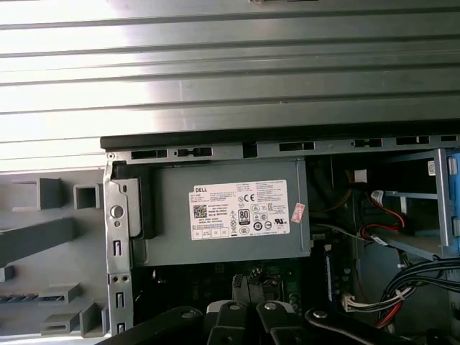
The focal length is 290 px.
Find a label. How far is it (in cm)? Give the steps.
Pixel: (245, 208)
Edge pixels: (190, 213), (287, 206)
Span in the image = √((287 - 190)² + (213 - 206)²) = 97 px
Actual span ≈ 7.7 cm
Distance = focal length · actual span / span in the image = 290 · 7.7 / 97 = 23.0 cm
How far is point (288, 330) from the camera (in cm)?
9.0
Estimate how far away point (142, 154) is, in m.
0.214
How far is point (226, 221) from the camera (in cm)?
22.3
